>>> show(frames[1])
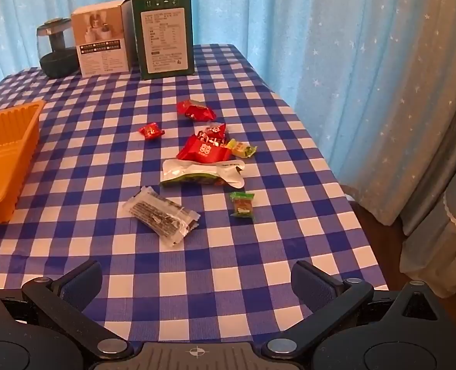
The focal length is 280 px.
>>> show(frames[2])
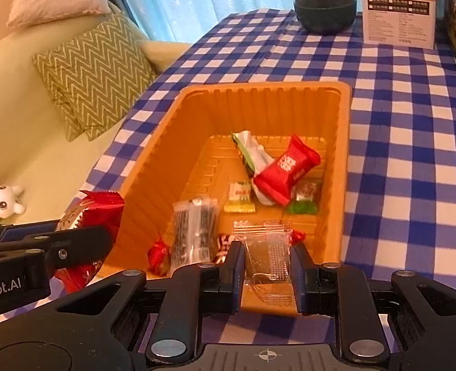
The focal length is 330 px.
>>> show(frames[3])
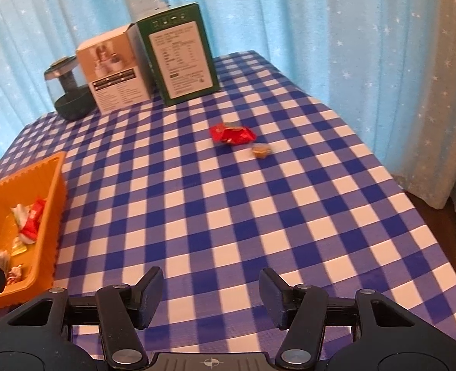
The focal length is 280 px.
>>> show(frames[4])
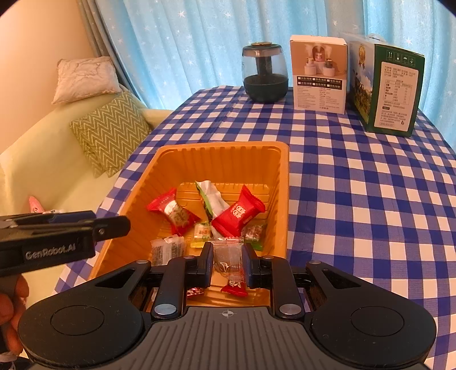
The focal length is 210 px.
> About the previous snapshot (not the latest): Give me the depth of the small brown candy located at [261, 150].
About 420 millimeters.
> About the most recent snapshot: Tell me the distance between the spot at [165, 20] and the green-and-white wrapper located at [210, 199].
About 1018 millimeters.
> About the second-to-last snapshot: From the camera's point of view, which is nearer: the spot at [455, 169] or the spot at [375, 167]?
The spot at [375, 167].
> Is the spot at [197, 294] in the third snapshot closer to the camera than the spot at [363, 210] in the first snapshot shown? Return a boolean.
True
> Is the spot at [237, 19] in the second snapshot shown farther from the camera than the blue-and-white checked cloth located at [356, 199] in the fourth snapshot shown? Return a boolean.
True
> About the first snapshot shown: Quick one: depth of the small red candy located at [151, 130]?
About 452 millimeters.
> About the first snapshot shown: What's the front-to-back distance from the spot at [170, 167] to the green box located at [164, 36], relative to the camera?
About 168 millimeters.
